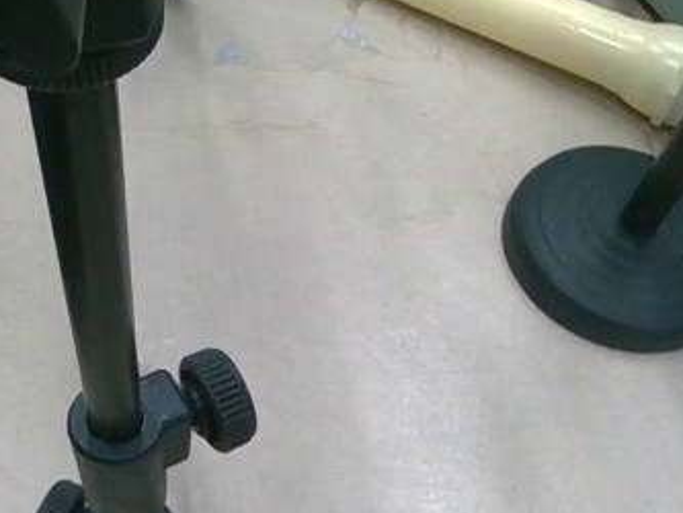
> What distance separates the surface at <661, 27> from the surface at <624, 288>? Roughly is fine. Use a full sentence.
The distance from the surface at <661, 27> to the surface at <624, 288> is 15 centimeters.
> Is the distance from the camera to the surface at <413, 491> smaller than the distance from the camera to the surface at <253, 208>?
yep
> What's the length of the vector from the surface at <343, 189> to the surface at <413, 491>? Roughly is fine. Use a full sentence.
As the crow flies, the surface at <343, 189> to the surface at <413, 491> is 15 centimeters.
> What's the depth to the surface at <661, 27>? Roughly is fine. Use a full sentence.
Looking through the camera, the surface at <661, 27> is about 47 centimeters away.
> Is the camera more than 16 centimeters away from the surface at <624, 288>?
yep
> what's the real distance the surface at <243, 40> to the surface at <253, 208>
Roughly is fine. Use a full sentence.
A string stretched from the surface at <243, 40> to the surface at <253, 208> would measure 11 centimeters.
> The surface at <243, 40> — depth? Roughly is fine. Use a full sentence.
The surface at <243, 40> is at a depth of 48 centimeters.
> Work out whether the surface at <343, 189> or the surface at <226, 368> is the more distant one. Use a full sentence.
For the surface at <343, 189> versus the surface at <226, 368>, the deeper object is the surface at <343, 189>.
